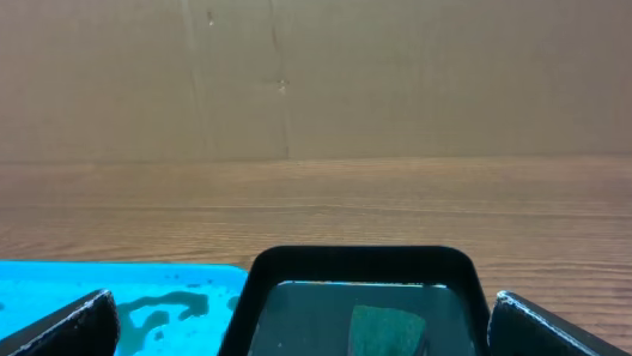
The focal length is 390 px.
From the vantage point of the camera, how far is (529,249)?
40.0 cm

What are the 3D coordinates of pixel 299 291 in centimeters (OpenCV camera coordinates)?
(-1.6, 10.7, 36.6)

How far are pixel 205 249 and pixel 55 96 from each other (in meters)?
0.475

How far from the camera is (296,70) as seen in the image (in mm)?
599

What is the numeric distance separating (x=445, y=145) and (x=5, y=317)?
594 mm

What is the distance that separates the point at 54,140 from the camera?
0.720m

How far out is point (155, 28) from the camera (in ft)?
1.971

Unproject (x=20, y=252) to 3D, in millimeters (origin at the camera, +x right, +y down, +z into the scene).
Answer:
(-371, 93, 472)

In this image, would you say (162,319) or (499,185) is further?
(499,185)

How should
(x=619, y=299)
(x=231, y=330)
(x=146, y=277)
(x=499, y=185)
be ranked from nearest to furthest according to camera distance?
(x=231, y=330) → (x=619, y=299) → (x=146, y=277) → (x=499, y=185)

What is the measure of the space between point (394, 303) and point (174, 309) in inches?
7.95

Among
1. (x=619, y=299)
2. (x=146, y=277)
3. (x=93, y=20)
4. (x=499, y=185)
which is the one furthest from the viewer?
(x=93, y=20)

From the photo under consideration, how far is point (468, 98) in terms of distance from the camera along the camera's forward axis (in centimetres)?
58.1

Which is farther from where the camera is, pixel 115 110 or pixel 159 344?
pixel 115 110

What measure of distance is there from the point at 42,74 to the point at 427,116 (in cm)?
66.7

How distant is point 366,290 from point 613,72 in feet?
1.551

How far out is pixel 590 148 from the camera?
1.923ft

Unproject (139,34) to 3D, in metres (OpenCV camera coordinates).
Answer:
(-0.285, -0.232, 0.608)

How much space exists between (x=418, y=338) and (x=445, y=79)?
39.4cm

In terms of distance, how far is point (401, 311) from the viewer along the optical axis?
1.102 ft

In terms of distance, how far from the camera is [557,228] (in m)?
0.428

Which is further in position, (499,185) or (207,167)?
(207,167)

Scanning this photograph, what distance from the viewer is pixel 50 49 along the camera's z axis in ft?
2.103
